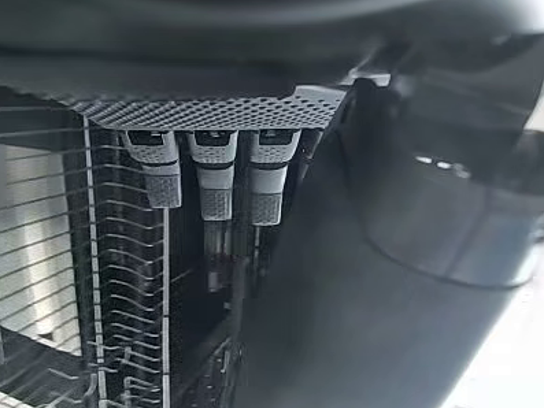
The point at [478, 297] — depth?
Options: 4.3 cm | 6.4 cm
6.4 cm

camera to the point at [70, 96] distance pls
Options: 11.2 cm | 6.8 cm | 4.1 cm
6.8 cm

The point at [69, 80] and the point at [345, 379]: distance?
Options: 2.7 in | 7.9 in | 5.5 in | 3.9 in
2.7 in

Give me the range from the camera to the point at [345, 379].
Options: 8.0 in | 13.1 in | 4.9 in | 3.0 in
3.0 in

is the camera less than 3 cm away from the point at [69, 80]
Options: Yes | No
No

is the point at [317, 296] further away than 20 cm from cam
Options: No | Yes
No

